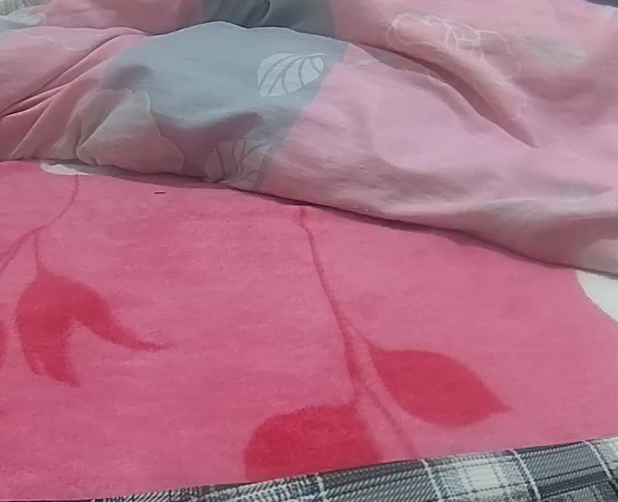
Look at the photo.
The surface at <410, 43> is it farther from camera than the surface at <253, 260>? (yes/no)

Yes.

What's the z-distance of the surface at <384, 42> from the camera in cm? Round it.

46 cm.

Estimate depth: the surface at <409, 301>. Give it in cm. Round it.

30 cm.

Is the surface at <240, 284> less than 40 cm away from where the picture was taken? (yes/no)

Yes.

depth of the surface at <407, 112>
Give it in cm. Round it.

41 cm.

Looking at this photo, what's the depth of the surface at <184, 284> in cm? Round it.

28 cm.

